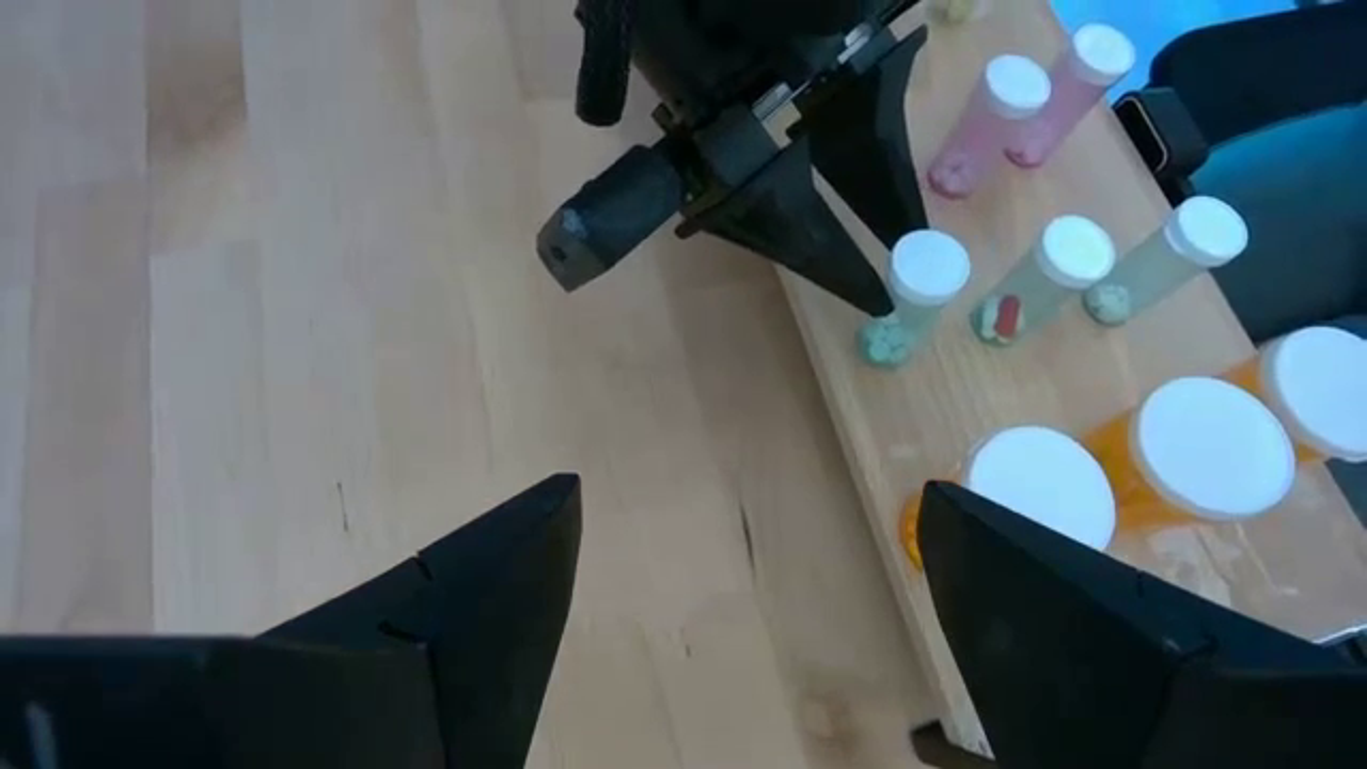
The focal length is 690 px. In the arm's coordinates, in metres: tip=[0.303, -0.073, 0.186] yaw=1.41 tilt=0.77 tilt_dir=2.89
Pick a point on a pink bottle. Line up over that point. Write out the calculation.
Pink bottle: pixel (1009, 97)
Going straight down, the gripper lands at: (674, 628)
Error right in the picture ~ 0.122 m
Error up in the picture ~ 0.185 m
Picture right, in the arm's axes = (cos(yaw), sin(yaw)) = (cos(1.41), sin(1.41)) = (0.160, 0.987)
Picture up, in the arm's axes = (-sin(yaw), cos(yaw)) = (-0.987, 0.160)
Move = error right * picture right + error up * picture up = 0.122 * (0.160, 0.987) + 0.185 * (-0.987, 0.160) = (-0.163, 0.150) m
Target = tip + move = (0.303, -0.073) + (-0.163, 0.150) = (0.140, 0.077) m
Length of the move = sqrt((-0.163)**2 + 0.150**2) = 0.222 m
Already lined up (within 0.02 m)? 0.222 >= 0.02, so no
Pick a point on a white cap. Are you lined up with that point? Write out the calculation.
White cap: pixel (1212, 451)
Going straight down, the gripper lands at: (674, 628)
Error right in the picture ~ 0.159 m
Error up in the picture ~ 0.041 m
Picture right, in the arm's axes = (cos(yaw), sin(yaw)) = (cos(1.41), sin(1.41)) = (0.160, 0.987)
Picture up, in the arm's axes = (-sin(yaw), cos(yaw)) = (-0.987, 0.160)
Move = error right * picture right + error up * picture up = 0.159 * (0.160, 0.987) + 0.041 * (-0.987, 0.160) = (-0.015, 0.163) m
Target = tip + move = (0.303, -0.073) + (-0.015, 0.163) = (0.288, 0.090) m
Length of the move = sqrt((-0.015)**2 + 0.163**2) = 0.164 m
Lined up (within 0.02 m)? 0.164 >= 0.02, so no
